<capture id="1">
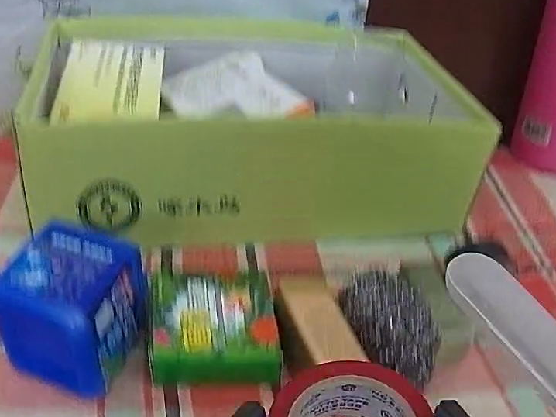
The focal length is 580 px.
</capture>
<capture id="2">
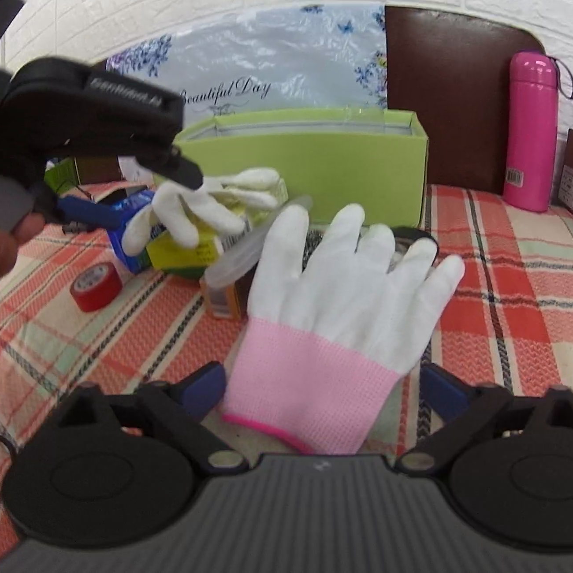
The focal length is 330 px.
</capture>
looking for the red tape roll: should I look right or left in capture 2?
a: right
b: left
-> b
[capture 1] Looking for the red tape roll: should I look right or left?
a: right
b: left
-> a
